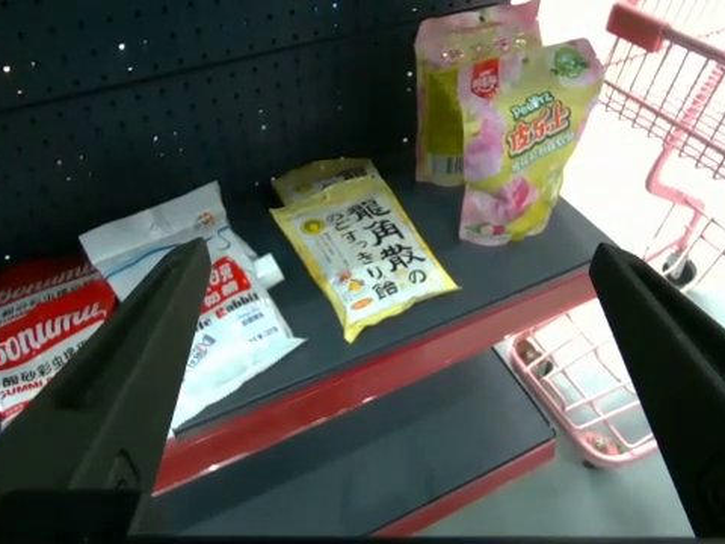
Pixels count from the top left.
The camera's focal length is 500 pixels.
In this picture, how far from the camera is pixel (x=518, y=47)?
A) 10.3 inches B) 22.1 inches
B
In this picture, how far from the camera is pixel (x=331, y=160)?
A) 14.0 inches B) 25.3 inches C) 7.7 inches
B
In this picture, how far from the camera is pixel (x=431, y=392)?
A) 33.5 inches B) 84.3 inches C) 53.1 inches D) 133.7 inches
A
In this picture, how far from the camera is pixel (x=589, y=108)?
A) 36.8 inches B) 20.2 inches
B
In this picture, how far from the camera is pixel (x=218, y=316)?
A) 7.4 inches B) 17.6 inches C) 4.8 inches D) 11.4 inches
B
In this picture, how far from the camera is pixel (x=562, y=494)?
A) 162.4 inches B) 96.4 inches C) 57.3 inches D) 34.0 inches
D
